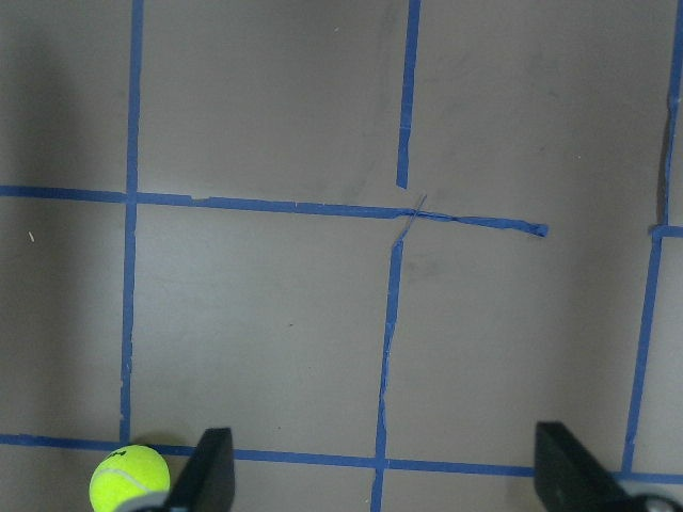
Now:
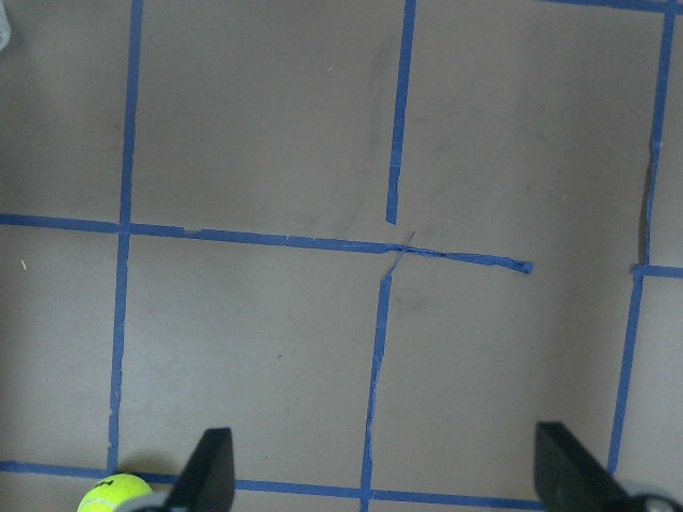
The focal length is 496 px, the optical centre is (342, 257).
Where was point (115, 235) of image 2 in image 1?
[123, 204]
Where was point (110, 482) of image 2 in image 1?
[123, 453]
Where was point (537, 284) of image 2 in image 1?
[552, 247]
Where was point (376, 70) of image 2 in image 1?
[383, 30]
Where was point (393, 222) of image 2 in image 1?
[403, 186]
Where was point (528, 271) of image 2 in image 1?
[544, 234]
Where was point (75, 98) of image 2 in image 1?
[78, 66]
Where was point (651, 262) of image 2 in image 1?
[670, 223]
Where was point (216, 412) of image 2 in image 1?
[227, 383]
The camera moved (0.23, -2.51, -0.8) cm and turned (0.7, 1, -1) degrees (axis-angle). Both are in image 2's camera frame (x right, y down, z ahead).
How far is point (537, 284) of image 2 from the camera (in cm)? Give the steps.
Same point in image 1: (552, 247)
Lens distortion: small
Corrected for the turn = (552, 247) rotated by (-0.7, -1, 1) degrees = (542, 257)
Shift in y = 257 - 284 = -27 px
Pixels from centre = 257 - 257 = 0 px
Depth = (focal length × move down - pixels from centre × move ahead) / shift = (496 × (-2.51) - 0 × (-0.8)) / (-27) = (-1244.96 - 0) / (-27) = -1244.96 / (-27) = 46.1 cm
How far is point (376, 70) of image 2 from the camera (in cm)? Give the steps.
Same point in image 1: (383, 30)
Lens distortion: small
Corrected for the turn = (383, 30) rotated by (-0.7, -1, 1) degrees = (378, 38)
Shift in y = 38 - 70 = -32 px
Pixels from centre = 38 - 257 = -219 px
Depth = (focal length × move down - pixels from centre × move ahead) / shift = (496 × (-2.51) - (-219) × (-0.8)) / (-32) = (-1244.96 - 175.2) / (-32) = -1420.16 / (-32) = 44.4 cm
